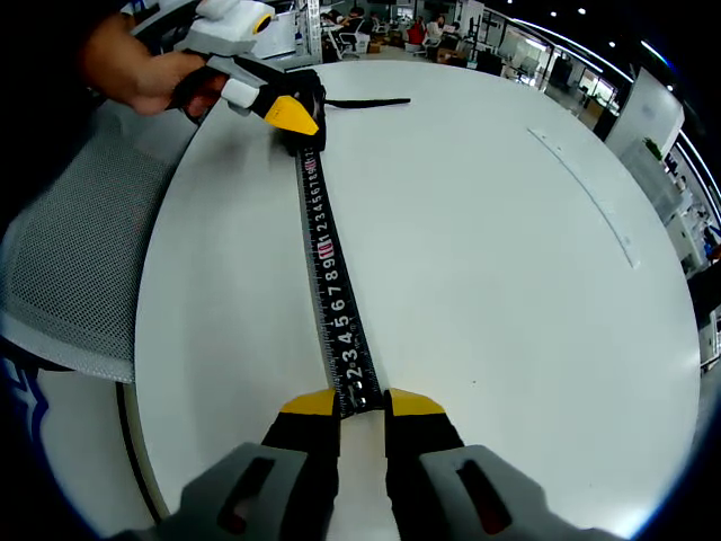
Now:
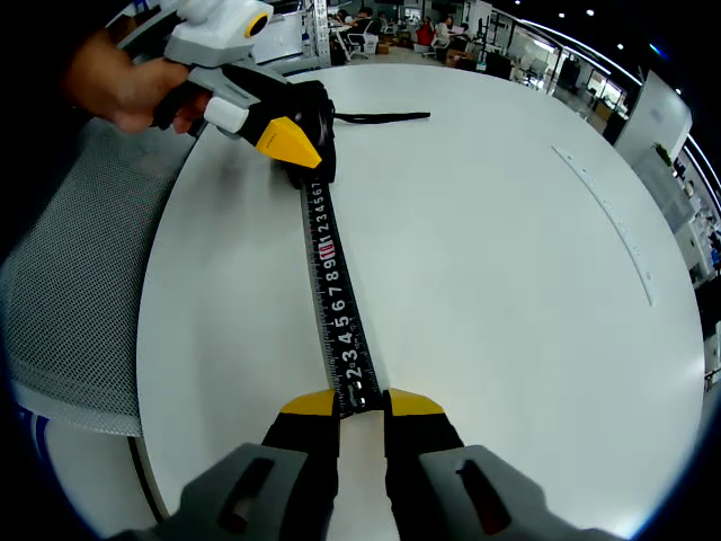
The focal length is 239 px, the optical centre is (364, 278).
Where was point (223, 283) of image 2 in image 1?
[226, 230]
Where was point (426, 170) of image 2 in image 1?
[405, 142]
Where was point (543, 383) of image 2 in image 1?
[523, 314]
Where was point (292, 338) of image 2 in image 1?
[285, 267]
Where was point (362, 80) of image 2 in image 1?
[352, 74]
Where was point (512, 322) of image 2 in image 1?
[484, 257]
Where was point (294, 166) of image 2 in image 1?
[295, 135]
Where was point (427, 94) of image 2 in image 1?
[412, 85]
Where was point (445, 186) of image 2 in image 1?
[422, 154]
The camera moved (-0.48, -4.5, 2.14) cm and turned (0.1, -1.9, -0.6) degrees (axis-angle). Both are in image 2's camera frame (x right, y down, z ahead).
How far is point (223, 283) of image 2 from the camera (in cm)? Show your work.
In image 1: (226, 230)
Lens distortion: too large to triangulate
Depth by eye ~ 15.7 cm
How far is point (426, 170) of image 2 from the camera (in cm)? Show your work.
In image 1: (405, 142)
Lens distortion: too large to triangulate
Depth by eye ~ 20.6 cm
